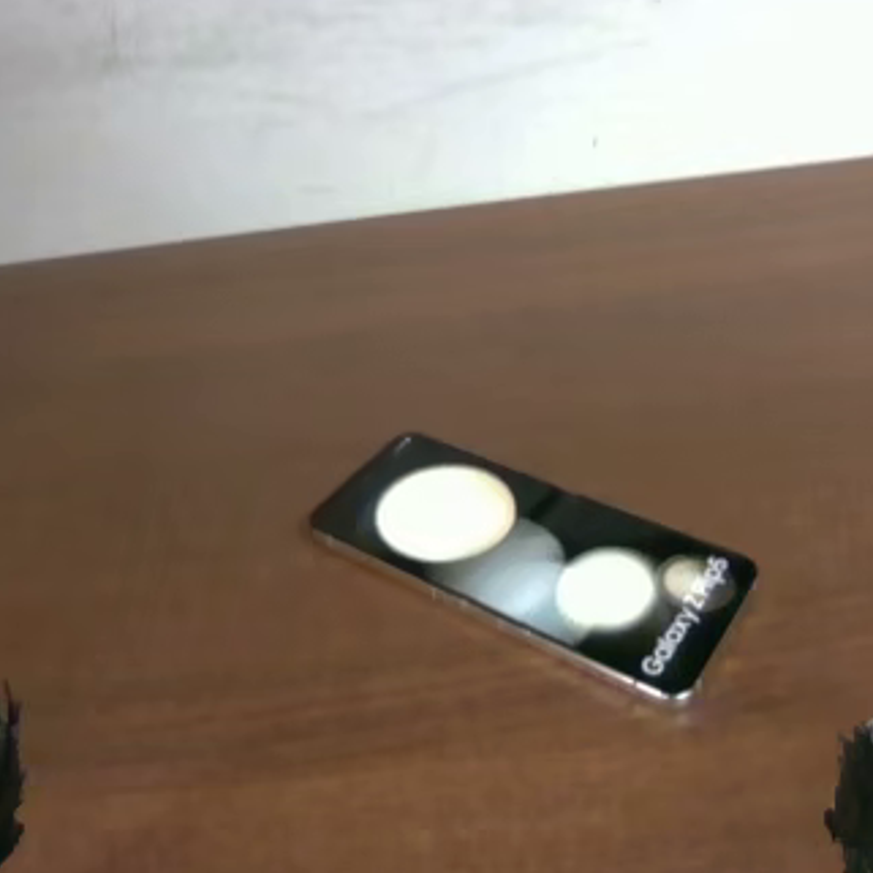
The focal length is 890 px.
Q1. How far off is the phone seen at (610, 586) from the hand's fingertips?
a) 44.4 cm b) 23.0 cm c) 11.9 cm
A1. b)

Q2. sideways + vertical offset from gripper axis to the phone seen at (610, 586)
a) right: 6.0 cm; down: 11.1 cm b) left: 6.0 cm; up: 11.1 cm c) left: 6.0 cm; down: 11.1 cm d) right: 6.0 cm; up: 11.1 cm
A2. a)

